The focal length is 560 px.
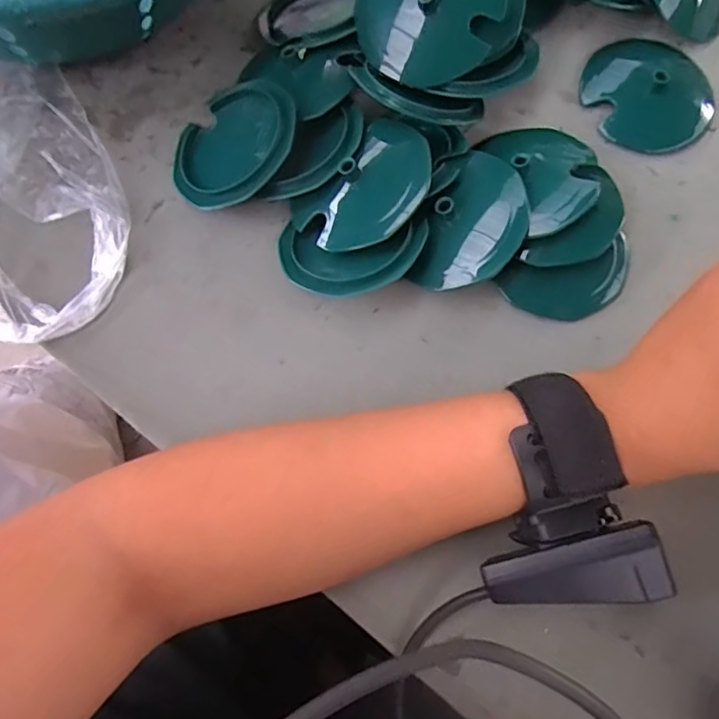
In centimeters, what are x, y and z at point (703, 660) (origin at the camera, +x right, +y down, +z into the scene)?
(15.5, 13.6, 25.1)

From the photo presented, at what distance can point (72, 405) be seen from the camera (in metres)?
0.836

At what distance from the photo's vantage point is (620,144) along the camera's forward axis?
0.316 meters

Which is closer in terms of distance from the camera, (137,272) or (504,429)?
(504,429)

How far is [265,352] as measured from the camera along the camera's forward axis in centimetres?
28.7

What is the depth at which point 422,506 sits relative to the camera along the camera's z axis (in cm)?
20.9

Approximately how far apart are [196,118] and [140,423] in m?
0.176

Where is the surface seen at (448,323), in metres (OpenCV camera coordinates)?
(0.047, -0.019, 0.290)

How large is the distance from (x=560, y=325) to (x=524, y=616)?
0.144 metres

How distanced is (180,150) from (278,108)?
6.6cm

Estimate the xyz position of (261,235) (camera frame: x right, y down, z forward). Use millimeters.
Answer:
(-54, -68, 304)

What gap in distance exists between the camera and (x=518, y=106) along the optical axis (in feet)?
1.048

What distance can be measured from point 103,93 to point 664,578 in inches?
14.77

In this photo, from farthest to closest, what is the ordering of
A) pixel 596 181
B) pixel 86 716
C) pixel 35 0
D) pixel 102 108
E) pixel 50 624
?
pixel 102 108 → pixel 596 181 → pixel 35 0 → pixel 86 716 → pixel 50 624

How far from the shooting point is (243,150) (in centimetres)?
29.5

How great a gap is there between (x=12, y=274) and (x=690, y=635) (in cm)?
37.7

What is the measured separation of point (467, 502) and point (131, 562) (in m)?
0.123

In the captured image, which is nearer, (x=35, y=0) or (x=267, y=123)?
(x=35, y=0)

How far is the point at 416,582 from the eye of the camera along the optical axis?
25.7 centimetres

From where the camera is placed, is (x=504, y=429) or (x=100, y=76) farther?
(x=100, y=76)

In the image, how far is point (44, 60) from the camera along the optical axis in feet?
0.989

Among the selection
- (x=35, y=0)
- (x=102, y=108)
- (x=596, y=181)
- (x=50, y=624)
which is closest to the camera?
(x=50, y=624)

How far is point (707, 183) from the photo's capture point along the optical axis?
30.9 centimetres
